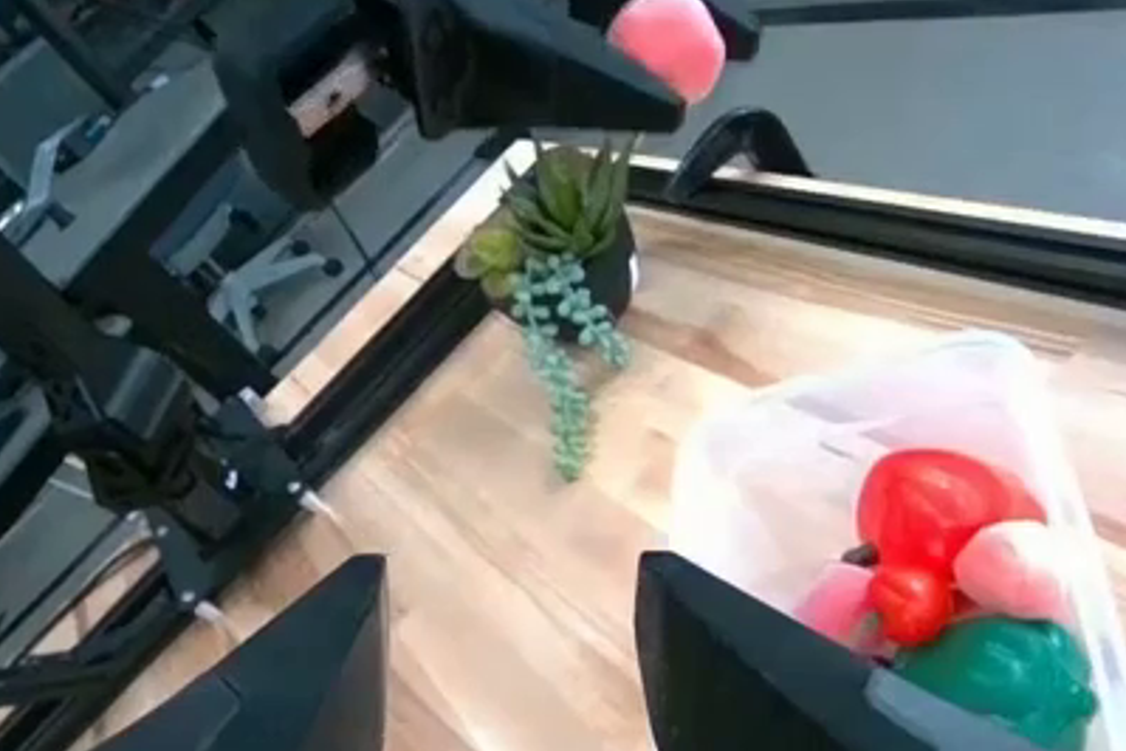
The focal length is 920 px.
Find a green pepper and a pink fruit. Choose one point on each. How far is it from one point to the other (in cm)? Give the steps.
Green pepper: at (1000, 667), depth ≈ 27.3 cm
Pink fruit: at (661, 32), depth ≈ 25.0 cm
Offset across the image ≈ 20.9 cm
Depth offset = 27.3 − 25.0 = 2.3 cm
Distance = √(offset across the image² + depth offset²) = √(20.9² + 2.3²) = 21.0 cm
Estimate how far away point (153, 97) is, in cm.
147.9
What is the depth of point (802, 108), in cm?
220.8
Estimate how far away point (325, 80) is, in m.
0.261
